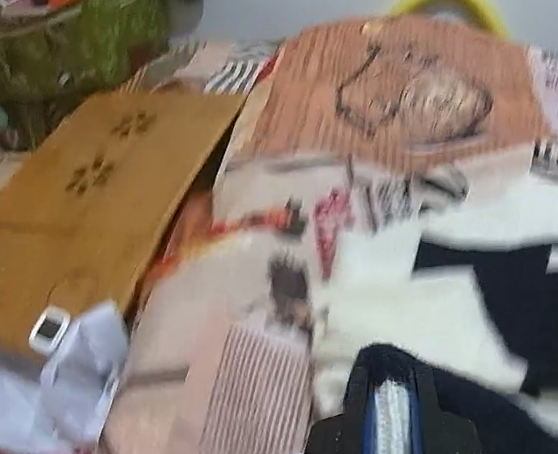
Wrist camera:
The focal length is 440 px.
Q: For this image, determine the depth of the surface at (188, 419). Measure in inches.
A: The camera is 10.3 inches from the surface at (188, 419).
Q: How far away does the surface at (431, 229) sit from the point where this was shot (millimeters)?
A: The depth is 344 millimeters.
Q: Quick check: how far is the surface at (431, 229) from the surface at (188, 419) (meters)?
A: 0.235 meters
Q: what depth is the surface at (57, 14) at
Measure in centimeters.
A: Its depth is about 113.7 centimeters.
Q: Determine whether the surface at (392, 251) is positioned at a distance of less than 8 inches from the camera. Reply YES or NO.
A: NO
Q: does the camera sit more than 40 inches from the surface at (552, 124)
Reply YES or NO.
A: NO
